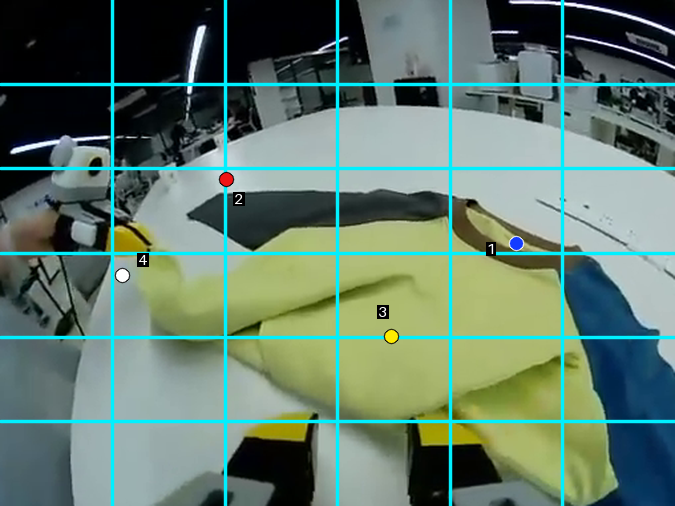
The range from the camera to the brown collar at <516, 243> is 205 mm.
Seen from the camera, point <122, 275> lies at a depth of 365 mm.
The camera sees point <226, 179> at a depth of 628 mm.
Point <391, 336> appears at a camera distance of 147 mm.
